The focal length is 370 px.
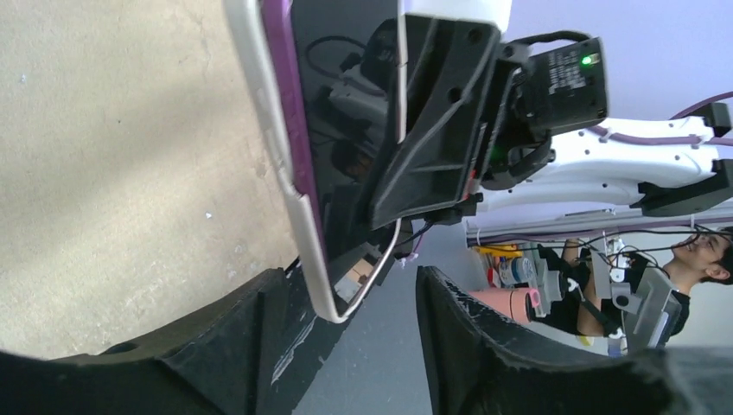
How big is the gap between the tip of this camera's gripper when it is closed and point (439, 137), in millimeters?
99

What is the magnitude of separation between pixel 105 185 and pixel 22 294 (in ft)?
0.275

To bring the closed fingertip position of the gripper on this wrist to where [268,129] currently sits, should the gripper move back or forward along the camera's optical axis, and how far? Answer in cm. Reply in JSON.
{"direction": "back", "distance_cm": 3.5}

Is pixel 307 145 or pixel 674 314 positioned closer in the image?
pixel 307 145

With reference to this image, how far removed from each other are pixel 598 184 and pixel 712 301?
2622 millimetres

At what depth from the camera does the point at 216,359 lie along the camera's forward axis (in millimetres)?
78

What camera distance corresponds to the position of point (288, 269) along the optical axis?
40.7cm

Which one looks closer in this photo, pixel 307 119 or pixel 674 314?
pixel 307 119

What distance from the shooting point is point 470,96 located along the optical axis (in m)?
0.201

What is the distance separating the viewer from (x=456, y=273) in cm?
80.2

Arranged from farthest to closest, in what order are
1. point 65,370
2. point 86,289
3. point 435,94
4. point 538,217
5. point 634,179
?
point 538,217 → point 634,179 → point 86,289 → point 435,94 → point 65,370

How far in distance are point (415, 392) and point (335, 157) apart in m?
0.549

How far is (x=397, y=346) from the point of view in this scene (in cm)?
55.8

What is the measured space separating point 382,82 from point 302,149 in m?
0.056

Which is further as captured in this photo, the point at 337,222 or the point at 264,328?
the point at 337,222

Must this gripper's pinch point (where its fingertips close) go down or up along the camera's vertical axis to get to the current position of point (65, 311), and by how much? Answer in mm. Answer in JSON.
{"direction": "down", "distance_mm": 41}

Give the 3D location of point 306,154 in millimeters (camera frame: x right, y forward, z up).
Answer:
(-22, 123, 19)

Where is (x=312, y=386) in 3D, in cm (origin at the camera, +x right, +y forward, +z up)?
(-6.5, 40.5, -19.2)

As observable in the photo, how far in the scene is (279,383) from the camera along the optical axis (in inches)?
14.43

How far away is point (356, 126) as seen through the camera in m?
0.151

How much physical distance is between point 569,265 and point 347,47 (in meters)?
1.613

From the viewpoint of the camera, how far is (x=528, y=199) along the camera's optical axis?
0.464 m

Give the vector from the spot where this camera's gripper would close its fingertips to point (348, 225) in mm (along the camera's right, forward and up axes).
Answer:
(-3, 18, 19)

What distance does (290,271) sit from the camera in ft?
1.342

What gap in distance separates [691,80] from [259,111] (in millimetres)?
724

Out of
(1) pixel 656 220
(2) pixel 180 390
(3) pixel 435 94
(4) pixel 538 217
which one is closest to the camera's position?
(2) pixel 180 390

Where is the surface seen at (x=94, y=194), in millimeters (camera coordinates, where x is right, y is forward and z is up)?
(-197, 260, 11)
